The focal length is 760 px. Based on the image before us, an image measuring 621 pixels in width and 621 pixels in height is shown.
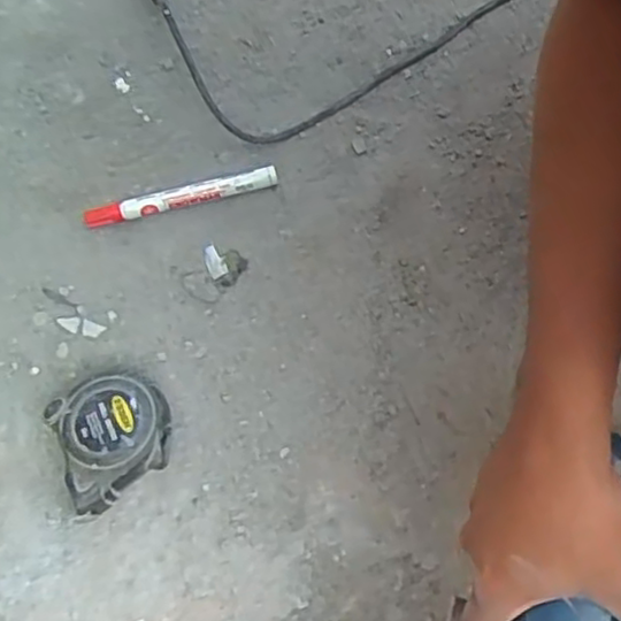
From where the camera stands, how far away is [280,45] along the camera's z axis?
2.128ft

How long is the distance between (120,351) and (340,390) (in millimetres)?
164

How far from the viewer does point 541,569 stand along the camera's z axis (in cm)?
35.8

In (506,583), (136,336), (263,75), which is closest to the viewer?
(506,583)

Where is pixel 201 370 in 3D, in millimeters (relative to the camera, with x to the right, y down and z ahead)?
(-76, 42, 568)

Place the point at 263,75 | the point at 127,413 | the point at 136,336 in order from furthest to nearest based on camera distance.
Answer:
the point at 263,75 → the point at 136,336 → the point at 127,413

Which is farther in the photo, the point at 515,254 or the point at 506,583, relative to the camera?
the point at 515,254

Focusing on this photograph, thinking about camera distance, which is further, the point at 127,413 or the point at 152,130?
the point at 152,130

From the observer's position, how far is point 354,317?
57.9cm

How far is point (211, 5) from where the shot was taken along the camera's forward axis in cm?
66.0

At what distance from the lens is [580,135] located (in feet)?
1.072

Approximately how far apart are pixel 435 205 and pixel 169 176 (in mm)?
216

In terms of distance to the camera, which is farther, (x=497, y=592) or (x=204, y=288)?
(x=204, y=288)

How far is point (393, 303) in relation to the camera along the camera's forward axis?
57.9cm

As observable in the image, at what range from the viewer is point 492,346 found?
22.31 inches

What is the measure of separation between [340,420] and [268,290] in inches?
4.51

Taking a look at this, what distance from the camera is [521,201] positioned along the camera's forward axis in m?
0.602

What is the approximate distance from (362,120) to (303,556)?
13.47 inches

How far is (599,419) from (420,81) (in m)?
0.386

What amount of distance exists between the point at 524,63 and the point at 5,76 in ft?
1.432

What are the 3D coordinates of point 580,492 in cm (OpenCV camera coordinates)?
(12.3, 8.2, 34.4)

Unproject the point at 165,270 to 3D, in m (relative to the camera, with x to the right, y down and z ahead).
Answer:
(-0.110, -0.032, 0.600)

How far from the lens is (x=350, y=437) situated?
21.63 inches
